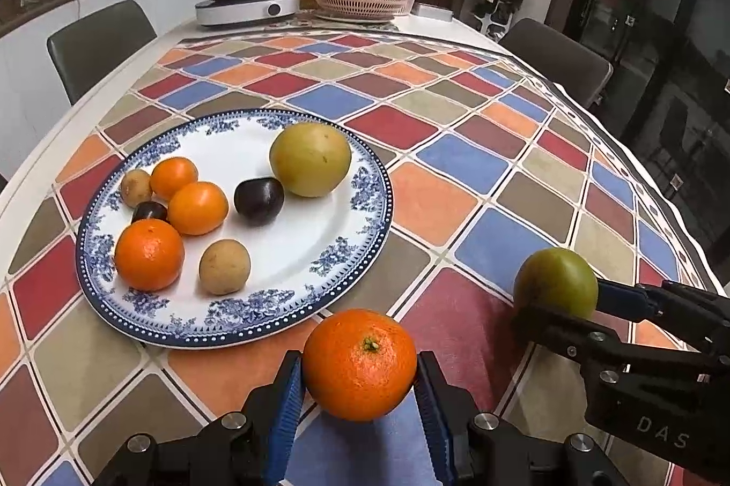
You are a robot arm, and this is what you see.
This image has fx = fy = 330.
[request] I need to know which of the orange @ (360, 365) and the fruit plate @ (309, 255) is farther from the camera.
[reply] The fruit plate
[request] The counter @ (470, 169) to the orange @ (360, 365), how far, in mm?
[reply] Around 216 millimetres
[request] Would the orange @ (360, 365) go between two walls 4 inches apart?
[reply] Yes
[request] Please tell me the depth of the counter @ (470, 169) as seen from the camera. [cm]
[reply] Around 25.4 centimetres
